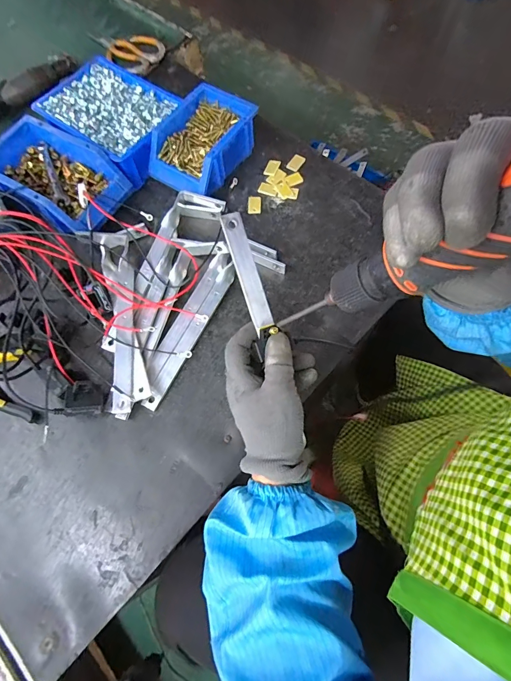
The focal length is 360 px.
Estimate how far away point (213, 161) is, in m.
0.51
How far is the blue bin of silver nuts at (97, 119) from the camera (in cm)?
56.8
